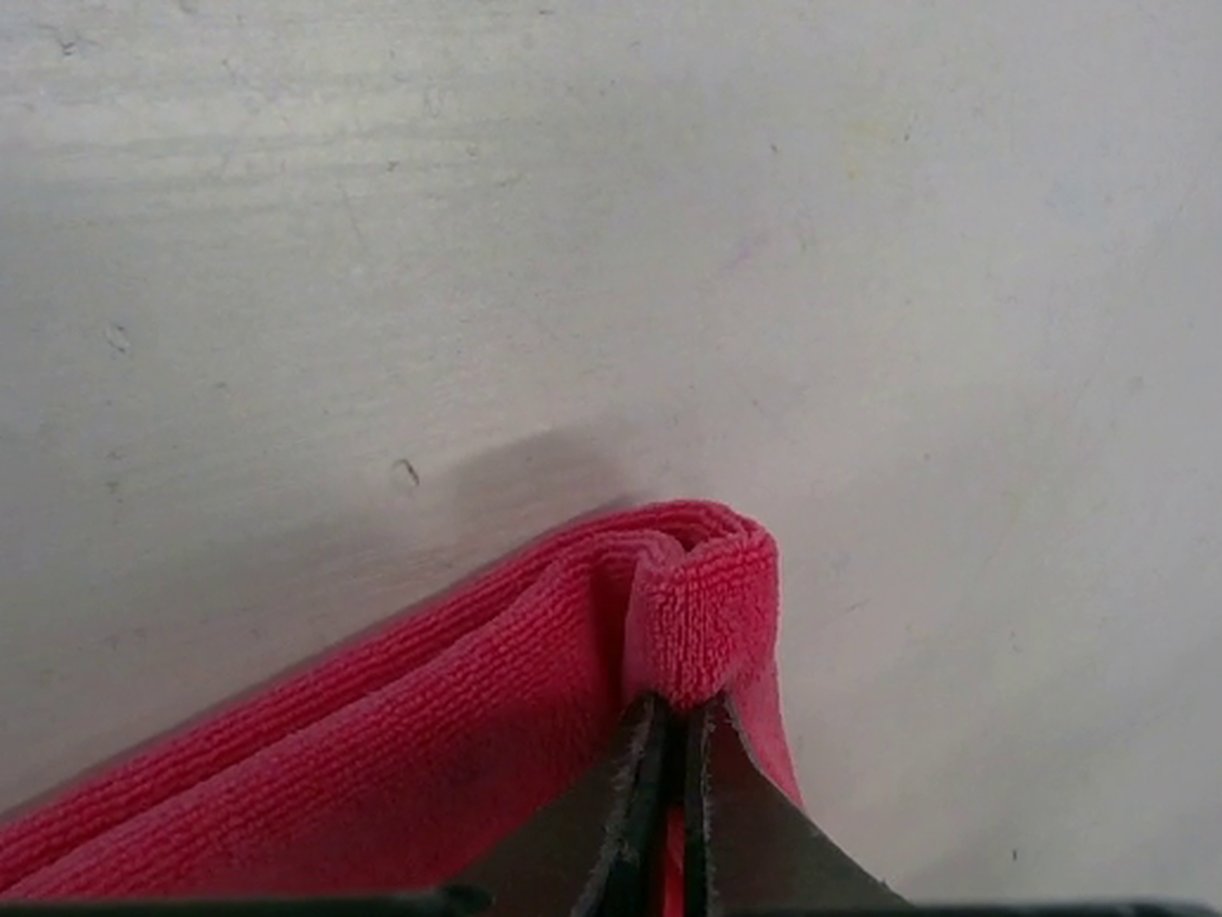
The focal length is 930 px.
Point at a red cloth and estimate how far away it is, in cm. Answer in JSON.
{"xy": [387, 764], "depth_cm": 13.2}
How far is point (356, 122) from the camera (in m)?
0.128
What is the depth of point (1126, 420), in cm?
26.5
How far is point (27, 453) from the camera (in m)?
0.114
